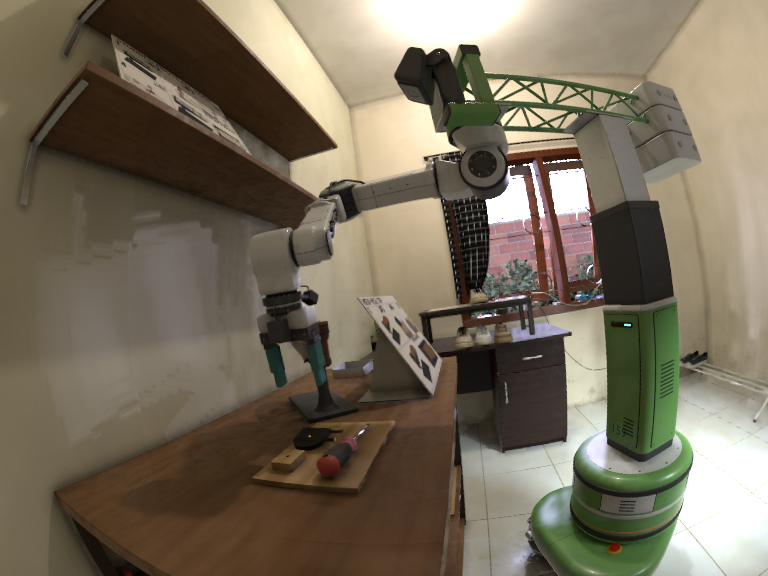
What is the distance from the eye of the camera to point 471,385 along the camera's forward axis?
2296 millimetres

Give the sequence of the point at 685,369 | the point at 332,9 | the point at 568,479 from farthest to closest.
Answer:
the point at 685,369
the point at 332,9
the point at 568,479

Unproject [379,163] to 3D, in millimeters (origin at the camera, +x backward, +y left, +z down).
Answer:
(-2539, 37, -1018)

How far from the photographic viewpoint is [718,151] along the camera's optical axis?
1378 millimetres

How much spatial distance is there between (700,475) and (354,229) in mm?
2582

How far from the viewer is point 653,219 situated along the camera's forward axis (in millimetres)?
636

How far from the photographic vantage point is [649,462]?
0.584 meters

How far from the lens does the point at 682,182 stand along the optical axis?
6.322 ft

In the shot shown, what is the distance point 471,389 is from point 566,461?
945 millimetres

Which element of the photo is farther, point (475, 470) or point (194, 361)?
point (475, 470)

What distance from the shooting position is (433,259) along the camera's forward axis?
7.986 ft

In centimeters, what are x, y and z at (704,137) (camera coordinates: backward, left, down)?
(-148.8, -255.0, -119.8)

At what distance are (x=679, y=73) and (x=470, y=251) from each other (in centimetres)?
251.9

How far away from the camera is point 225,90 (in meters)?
0.786

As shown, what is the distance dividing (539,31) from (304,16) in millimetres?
1638

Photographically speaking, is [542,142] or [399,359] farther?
[542,142]

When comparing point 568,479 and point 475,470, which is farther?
point 475,470

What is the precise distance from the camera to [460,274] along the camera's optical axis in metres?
2.383

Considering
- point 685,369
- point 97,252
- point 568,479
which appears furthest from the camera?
point 685,369

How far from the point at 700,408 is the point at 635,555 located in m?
1.703

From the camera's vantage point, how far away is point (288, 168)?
1.369 metres

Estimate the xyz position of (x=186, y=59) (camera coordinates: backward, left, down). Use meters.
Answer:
(-0.602, 0.523, -0.605)

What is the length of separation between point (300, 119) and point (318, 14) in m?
1.117
